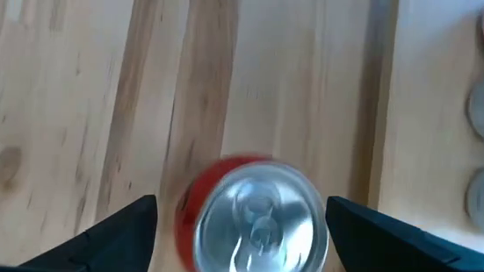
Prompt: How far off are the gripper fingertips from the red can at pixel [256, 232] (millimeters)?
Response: 10

